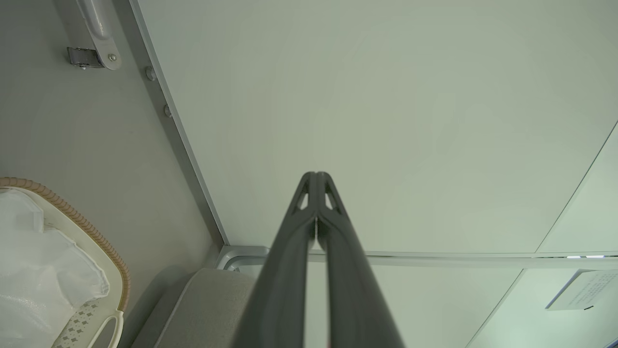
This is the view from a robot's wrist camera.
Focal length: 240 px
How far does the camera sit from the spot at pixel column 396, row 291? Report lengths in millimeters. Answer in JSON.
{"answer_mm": 972}
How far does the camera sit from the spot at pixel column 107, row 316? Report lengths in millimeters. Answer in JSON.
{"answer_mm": 362}
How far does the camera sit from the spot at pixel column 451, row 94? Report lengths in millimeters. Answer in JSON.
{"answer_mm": 523}
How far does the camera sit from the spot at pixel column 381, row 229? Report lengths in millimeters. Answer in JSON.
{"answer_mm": 807}
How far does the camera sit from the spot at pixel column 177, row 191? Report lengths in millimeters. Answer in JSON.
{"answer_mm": 744}
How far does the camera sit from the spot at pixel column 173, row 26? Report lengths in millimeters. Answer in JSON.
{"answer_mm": 506}
